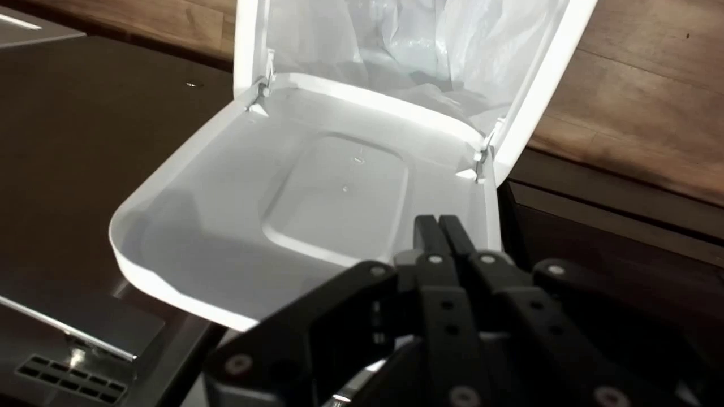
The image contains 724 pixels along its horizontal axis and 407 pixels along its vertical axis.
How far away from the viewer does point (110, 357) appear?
311mm

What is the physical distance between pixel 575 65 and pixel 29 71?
1044 millimetres

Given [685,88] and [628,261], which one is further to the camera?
[685,88]

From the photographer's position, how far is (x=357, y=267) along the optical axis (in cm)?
12.2

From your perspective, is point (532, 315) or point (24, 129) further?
point (24, 129)

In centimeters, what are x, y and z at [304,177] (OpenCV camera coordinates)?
(-5.4, -2.4, 37.0)

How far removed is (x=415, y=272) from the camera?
12.2 centimetres

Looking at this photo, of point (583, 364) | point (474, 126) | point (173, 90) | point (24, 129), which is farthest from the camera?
point (173, 90)

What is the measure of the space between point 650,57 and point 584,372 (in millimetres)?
1034

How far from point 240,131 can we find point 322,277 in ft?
0.601

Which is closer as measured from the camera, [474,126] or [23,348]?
[23,348]

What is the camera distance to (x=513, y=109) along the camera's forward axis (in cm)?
41.9

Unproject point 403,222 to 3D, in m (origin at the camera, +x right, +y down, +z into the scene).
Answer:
(0.034, 0.015, 0.358)

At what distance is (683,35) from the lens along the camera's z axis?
0.845 m

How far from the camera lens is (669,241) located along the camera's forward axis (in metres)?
0.725

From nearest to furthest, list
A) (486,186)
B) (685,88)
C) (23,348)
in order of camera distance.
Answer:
(23,348)
(486,186)
(685,88)

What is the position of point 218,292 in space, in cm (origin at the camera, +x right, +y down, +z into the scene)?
(-9.0, 5.4, 25.4)

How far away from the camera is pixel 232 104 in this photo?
41.0cm

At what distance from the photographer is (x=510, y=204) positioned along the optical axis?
0.693 meters

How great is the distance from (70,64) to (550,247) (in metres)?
0.887

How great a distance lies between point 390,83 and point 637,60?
1.974ft

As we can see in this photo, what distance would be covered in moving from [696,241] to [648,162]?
11.09 inches

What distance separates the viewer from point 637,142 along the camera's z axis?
0.955m
